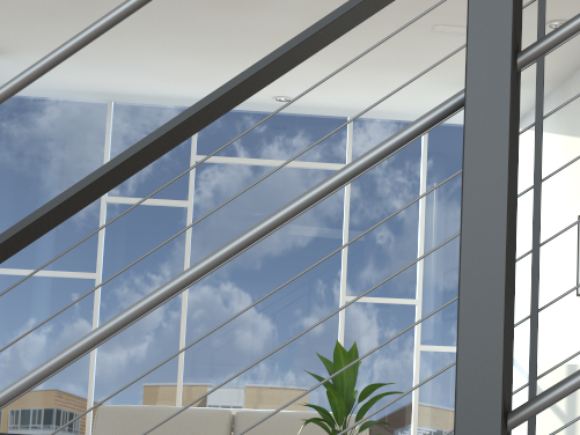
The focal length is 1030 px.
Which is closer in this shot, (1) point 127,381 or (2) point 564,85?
(2) point 564,85

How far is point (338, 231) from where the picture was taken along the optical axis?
6668mm

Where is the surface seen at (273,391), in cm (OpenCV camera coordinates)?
(-10, 111, 651)

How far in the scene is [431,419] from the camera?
6.53 metres

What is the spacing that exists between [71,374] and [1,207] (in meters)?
1.14

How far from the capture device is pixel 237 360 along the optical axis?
6.53 m

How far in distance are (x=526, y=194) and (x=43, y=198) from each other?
3040 mm

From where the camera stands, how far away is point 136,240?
260 inches

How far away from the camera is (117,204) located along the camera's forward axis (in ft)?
21.8

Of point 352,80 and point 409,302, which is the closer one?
point 352,80

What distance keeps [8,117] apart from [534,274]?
6063mm

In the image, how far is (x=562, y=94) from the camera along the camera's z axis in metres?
5.67

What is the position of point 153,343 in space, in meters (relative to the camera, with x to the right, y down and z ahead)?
(-0.86, 0.80, 6.52)

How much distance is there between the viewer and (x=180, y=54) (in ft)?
18.3

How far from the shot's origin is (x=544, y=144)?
5.95 metres

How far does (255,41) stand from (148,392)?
2.46m

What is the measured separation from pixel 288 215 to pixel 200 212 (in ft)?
21.2

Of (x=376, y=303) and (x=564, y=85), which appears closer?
(x=564, y=85)

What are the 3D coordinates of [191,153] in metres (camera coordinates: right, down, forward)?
(-0.63, -0.41, 6.67)

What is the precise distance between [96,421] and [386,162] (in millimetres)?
2821

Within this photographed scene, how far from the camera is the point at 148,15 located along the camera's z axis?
4951mm
